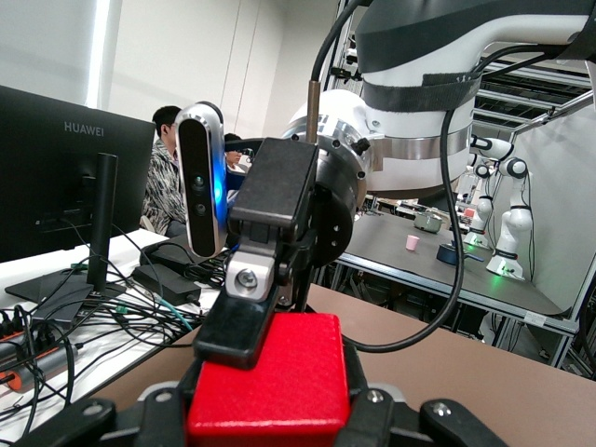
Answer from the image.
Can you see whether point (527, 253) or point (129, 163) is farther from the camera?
Point (527, 253)
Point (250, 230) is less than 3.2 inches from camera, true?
No
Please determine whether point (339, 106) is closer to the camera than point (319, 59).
No
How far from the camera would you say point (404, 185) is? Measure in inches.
12.8 inches
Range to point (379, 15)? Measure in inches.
10.5 inches
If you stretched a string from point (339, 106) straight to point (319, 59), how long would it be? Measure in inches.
2.2 inches
